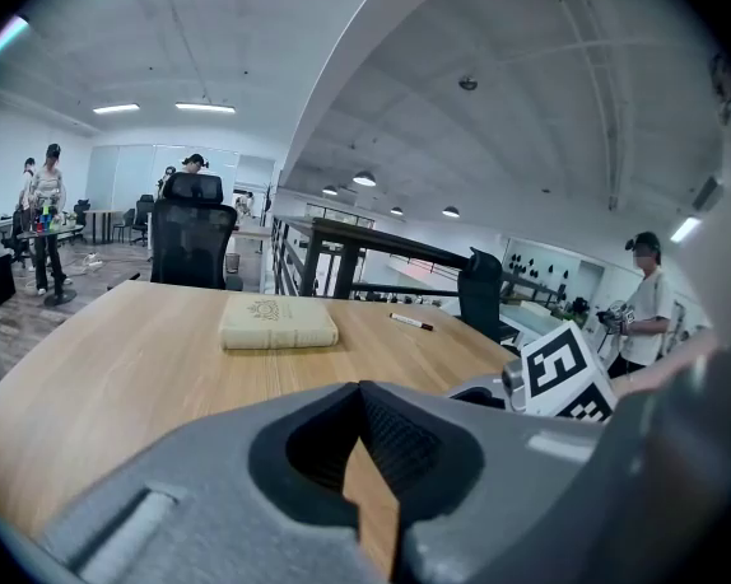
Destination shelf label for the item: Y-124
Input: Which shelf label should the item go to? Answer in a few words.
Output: Shelf Y-124
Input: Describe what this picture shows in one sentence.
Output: A gripper is held over a wooden table with a cream-coloured book and a marker pen on it, in a large white room with black chairs and several people in the background.
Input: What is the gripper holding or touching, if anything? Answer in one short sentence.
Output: The gripper isn't holding anything.
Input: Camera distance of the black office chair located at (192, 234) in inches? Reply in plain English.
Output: I'd estimate 33.0 inches.
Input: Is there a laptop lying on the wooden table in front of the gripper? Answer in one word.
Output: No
